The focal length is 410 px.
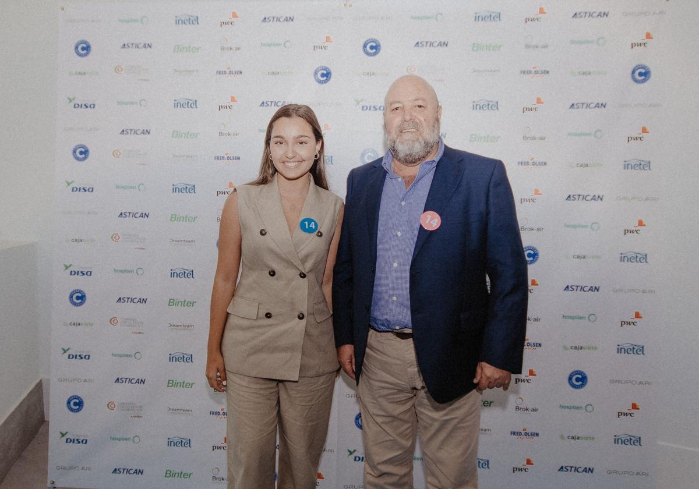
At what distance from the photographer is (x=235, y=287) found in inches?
71.6

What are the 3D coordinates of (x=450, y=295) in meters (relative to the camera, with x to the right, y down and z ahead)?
(0.39, 0.20, 1.58)

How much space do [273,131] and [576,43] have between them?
6.02 feet

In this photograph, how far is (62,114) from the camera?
2.47 m

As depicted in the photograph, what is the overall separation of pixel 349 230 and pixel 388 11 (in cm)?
141

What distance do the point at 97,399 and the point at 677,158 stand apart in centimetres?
377

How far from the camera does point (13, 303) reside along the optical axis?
2.56 meters

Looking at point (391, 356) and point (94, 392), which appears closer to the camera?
point (391, 356)

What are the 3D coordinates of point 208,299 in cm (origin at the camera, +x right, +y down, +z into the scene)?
(-86, 34, 249)

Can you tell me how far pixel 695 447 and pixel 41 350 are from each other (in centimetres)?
429

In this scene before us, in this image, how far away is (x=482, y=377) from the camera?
161cm

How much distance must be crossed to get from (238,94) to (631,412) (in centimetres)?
299

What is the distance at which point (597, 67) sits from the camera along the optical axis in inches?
91.3

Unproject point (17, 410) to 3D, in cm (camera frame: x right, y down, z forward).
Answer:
(-208, 104, 256)

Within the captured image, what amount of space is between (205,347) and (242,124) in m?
1.38

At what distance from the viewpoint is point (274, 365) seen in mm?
1689

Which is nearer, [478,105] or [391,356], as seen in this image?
[391,356]

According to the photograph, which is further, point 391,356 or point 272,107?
point 272,107

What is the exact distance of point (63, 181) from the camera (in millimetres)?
2475

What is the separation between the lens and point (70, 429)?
253cm

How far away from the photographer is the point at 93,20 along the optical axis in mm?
2438
